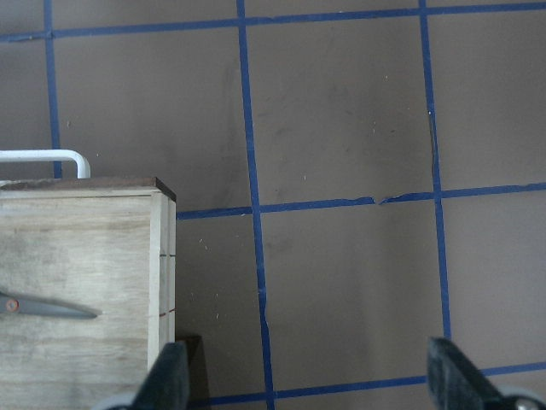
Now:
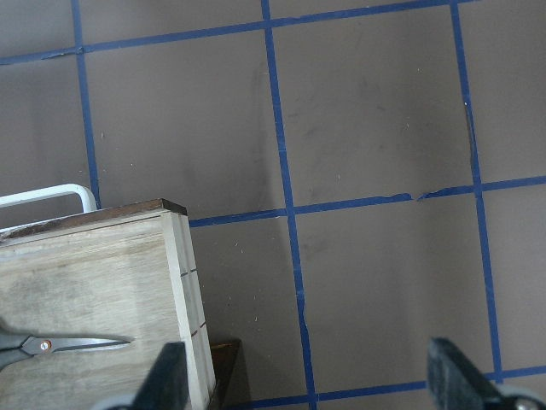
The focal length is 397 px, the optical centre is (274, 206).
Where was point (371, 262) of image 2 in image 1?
[333, 263]
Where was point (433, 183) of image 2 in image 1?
[396, 188]
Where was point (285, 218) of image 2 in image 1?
[250, 216]
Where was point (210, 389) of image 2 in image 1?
hidden
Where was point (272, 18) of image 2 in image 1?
[246, 16]
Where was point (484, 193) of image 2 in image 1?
[443, 200]
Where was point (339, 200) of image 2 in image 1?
[304, 200]
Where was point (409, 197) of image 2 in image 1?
[372, 201]
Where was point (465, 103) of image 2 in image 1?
[429, 112]
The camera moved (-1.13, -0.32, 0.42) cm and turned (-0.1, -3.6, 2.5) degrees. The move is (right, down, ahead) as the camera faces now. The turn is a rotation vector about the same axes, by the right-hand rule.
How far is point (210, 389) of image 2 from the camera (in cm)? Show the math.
Same point in image 1: hidden, so can't triangulate
Depth ≈ 34.4 cm
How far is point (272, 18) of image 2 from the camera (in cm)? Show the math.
Same point in image 1: (246, 16)
Lens distortion: small
Without the rotation = (246, 16) rotated by (0.1, 3.6, -2.5) degrees = (263, 17)
Disparity in x = 263 - 272 = -9 px, too small to triangulate
Depth ≈ 49.6 cm
